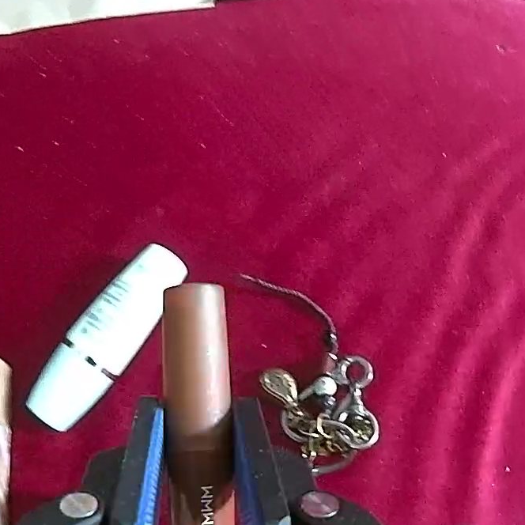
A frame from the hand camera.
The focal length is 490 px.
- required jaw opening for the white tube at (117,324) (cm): 3
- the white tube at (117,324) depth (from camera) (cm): 20
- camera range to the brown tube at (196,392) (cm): 11
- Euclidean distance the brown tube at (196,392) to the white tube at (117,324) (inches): 4
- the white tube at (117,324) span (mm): 89
